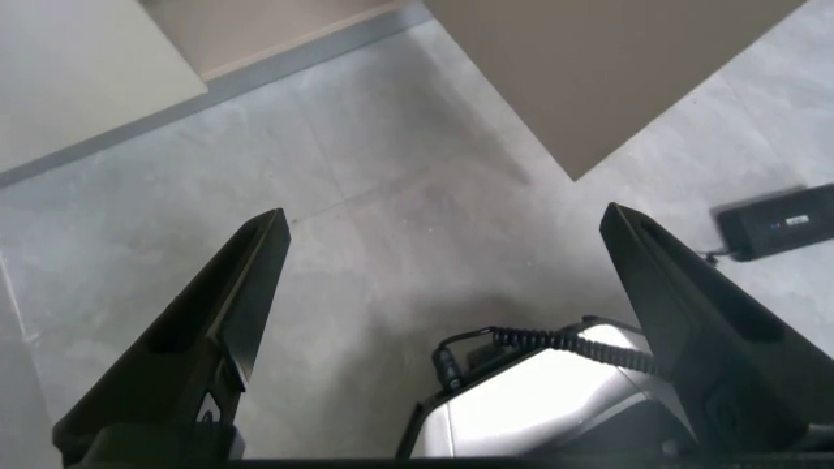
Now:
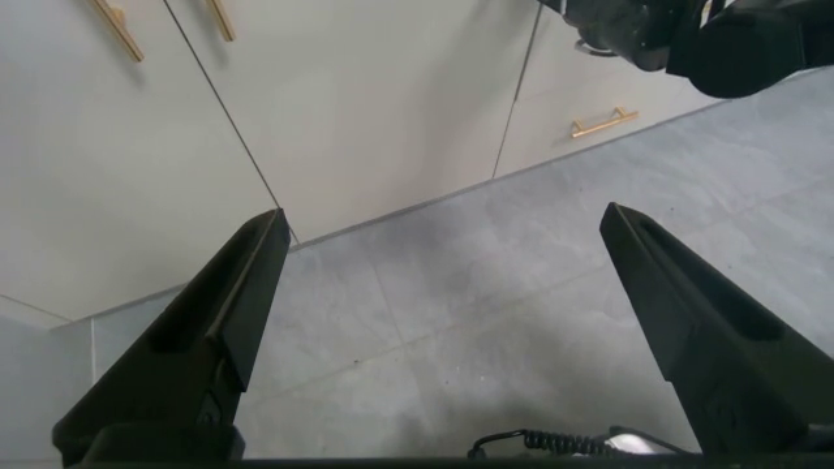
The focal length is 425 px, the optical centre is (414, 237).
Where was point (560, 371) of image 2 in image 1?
[512, 220]
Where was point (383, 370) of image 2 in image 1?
[325, 229]
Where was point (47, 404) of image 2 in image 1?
out of view
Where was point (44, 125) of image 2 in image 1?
out of view
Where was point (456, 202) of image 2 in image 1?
[399, 40]
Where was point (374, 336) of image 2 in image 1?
[313, 194]
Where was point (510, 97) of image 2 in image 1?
out of view
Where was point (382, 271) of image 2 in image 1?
[317, 123]
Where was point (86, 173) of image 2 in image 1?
out of view
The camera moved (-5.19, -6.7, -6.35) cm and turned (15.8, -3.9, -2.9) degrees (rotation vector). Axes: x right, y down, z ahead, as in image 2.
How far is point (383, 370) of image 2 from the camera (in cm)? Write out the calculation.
Match in image 1: (325, 229)
Lens distortion: small
With the camera's turn undone = (325, 229) rotated by (-15.8, 3.9, 2.9) degrees = (350, 344)
Disparity in x = 350 - 383 = -33 px
Pixels from centre = 350 - 414 = -64 px
Depth = (focal length * move right - pixels from centre * move ahead) / disparity = (425 * (-5.19) - (-64) * (-6.35)) / (-33) = (-2205.75 - 406.4) / (-33) = -2612.15 / (-33) = 79.2 cm
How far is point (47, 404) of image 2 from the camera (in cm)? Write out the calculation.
Match in image 1: out of view, so can't triangulate
Estimated depth: about 65.6 cm
